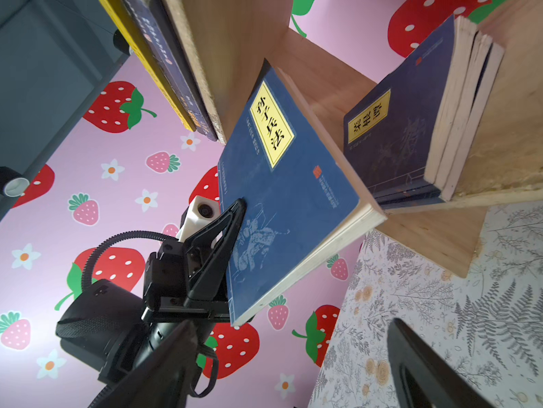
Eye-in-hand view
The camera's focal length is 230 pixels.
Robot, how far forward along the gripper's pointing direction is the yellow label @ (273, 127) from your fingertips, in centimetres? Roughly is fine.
14 centimetres
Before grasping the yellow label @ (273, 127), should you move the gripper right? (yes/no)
no
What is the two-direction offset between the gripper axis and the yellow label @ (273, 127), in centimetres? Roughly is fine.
1 centimetre to the left; 5 centimetres up
